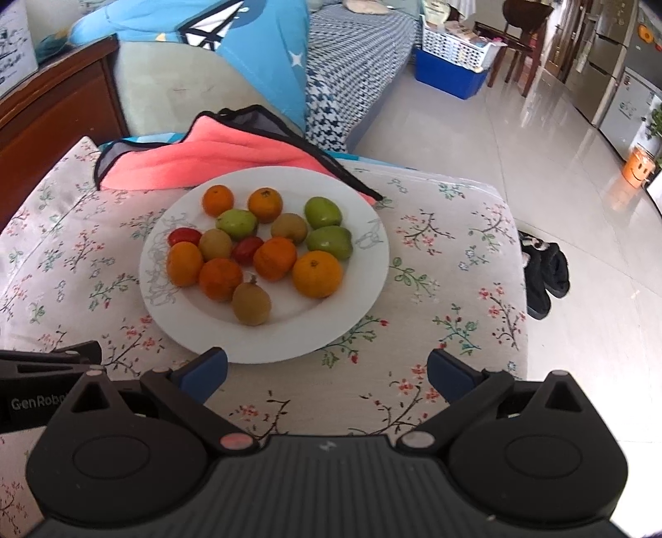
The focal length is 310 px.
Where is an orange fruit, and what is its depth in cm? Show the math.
Location: (315, 271)
Edges: (292, 274), (342, 274)
Apparent size = 342 - 292 = 50 px
Real size ≈ 3.5 cm
Distance from the camera = focal length * real size / apparent size = 310 * 3.5 / 50 = 21.7 cm
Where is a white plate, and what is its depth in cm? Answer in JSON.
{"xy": [300, 325], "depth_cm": 20.4}
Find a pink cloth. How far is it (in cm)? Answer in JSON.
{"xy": [212, 150], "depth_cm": 29.5}
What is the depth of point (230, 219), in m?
0.235
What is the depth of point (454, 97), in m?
1.333
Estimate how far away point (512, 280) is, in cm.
25.2
